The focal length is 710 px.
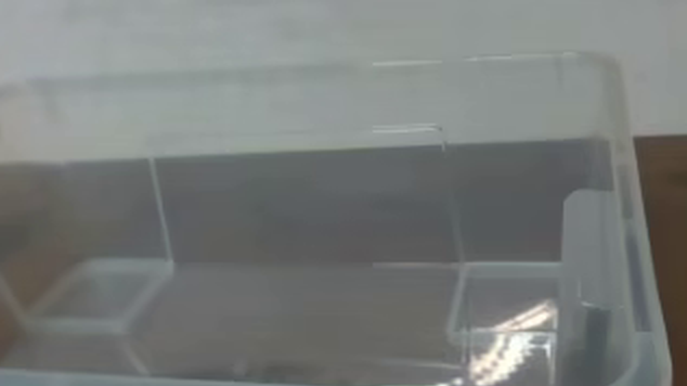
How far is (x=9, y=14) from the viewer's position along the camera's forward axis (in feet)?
2.173

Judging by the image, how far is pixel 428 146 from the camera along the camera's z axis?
1.284 ft

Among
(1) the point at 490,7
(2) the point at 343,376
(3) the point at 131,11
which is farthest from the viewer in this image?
(3) the point at 131,11

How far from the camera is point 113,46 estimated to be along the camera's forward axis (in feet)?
2.123

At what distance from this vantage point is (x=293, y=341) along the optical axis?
1.312ft

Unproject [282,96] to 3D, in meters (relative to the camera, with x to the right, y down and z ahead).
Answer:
(-0.032, -0.053, 0.403)

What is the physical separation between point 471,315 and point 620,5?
0.277 metres

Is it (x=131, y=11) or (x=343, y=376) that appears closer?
(x=343, y=376)

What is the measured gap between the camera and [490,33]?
544mm

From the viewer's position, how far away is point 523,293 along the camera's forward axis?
0.397 metres

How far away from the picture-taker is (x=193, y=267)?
491mm

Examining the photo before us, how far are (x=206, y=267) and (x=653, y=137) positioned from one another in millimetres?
370

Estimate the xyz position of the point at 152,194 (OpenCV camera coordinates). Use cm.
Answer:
(-11.9, 0.2, 46.6)

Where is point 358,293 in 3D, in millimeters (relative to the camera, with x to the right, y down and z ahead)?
(10, 61, 426)

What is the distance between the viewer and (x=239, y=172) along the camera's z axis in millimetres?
436

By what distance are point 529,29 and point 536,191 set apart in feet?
0.647

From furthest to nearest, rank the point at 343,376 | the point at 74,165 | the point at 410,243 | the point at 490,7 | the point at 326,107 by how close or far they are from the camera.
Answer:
the point at 490,7
the point at 74,165
the point at 410,243
the point at 326,107
the point at 343,376

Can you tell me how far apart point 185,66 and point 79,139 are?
19.3cm

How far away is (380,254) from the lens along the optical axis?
43.9 centimetres

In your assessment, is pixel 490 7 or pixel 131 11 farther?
pixel 131 11

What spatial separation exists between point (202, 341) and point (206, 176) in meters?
0.100

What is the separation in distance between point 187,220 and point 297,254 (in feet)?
0.245

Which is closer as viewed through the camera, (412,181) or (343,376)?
(343,376)
